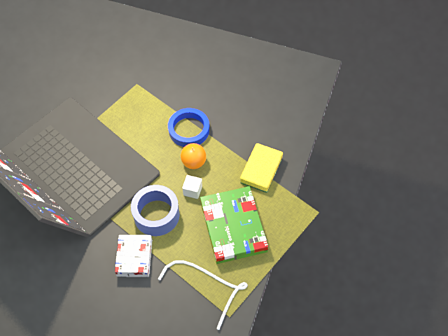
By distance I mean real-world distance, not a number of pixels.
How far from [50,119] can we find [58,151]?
0.100 metres

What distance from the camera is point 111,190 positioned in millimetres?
1394

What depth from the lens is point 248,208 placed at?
4.422ft

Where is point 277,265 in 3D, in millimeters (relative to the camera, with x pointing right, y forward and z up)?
(186, 2108, -339)

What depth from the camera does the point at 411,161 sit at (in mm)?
2320

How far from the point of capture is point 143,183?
1.404m

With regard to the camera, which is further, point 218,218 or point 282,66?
point 282,66

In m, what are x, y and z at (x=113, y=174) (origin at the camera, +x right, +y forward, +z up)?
(-0.257, 1.417, -0.016)

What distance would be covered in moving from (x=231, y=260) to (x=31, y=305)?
0.430 meters

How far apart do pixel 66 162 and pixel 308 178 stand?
3.594 feet

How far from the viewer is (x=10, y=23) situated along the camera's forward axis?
1687 millimetres

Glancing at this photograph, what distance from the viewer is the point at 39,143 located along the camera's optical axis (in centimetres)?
146.2

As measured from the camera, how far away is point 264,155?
4.668 ft

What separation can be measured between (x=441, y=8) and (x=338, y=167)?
38.98 inches

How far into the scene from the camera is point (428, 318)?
2009mm

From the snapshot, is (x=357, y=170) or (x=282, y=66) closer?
(x=282, y=66)

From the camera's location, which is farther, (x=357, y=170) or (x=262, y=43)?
(x=357, y=170)
